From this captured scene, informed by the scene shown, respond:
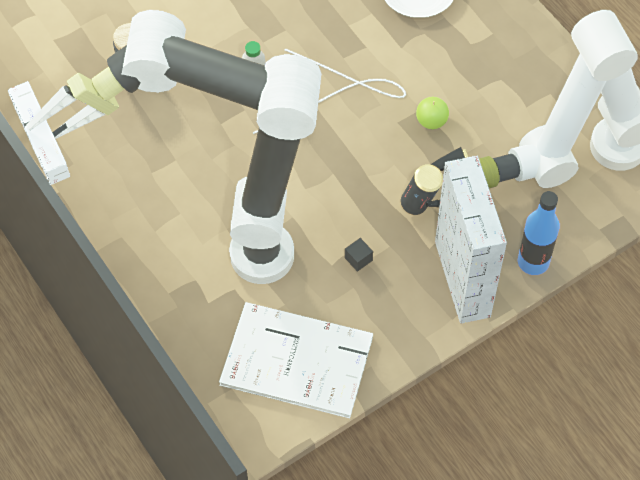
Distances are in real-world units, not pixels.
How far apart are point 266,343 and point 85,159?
21.22 inches

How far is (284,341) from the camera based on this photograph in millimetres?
2718

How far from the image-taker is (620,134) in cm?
279.1

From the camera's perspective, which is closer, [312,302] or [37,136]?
[37,136]

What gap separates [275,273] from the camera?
9.074ft

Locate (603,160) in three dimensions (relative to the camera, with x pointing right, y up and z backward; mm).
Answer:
(545, 153, -2892)

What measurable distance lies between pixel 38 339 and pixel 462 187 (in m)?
1.483

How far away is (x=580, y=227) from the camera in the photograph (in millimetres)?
2845

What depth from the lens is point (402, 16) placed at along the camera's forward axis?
3086 mm

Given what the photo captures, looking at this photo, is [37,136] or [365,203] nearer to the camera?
[37,136]

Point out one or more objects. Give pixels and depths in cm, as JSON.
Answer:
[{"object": "bottle", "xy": [539, 236], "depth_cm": 267.3}, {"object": "block", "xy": [358, 254], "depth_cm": 277.7}]

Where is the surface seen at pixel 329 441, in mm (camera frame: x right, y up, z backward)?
(22, -474, -3533)

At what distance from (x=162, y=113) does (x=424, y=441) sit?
1.070 m

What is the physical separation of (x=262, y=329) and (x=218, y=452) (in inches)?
11.11

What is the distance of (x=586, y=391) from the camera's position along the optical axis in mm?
3590

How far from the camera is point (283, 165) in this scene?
8.088ft

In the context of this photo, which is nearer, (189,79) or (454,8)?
(189,79)

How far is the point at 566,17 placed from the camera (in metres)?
4.122
